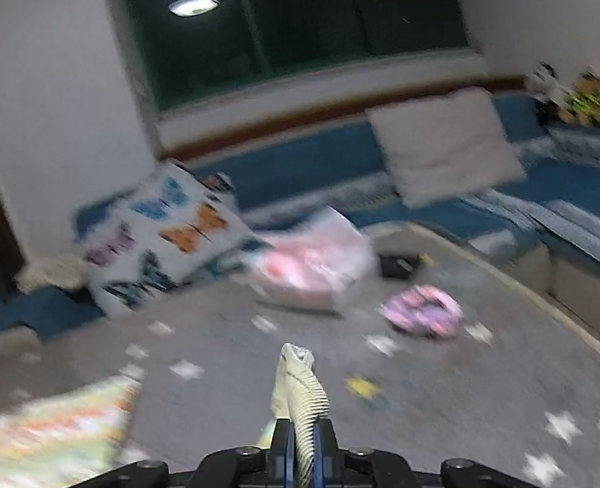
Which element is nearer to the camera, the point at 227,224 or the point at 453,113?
the point at 227,224

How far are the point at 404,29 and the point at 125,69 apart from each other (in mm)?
1752

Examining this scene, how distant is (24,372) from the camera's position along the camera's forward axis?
1.714ft

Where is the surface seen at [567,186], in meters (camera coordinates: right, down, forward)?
(1.056, -0.270, 1.560)

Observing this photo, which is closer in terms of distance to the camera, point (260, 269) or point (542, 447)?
point (542, 447)

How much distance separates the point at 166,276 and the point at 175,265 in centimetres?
5.2

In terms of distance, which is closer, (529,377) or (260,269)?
(529,377)

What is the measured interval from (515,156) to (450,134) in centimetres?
32.9

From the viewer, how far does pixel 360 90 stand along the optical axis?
2.511 metres

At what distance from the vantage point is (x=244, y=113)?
2421 mm

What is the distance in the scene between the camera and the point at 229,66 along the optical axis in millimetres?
2550

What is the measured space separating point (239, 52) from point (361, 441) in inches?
103.81

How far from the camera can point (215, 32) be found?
2.475m

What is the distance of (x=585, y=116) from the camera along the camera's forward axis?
174.6 cm

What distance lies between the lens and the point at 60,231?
1958 mm

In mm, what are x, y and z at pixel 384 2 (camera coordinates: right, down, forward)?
(531, -1585, 2575)

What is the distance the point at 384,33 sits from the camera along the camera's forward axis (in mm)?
2640

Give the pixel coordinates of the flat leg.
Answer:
(304, 399)
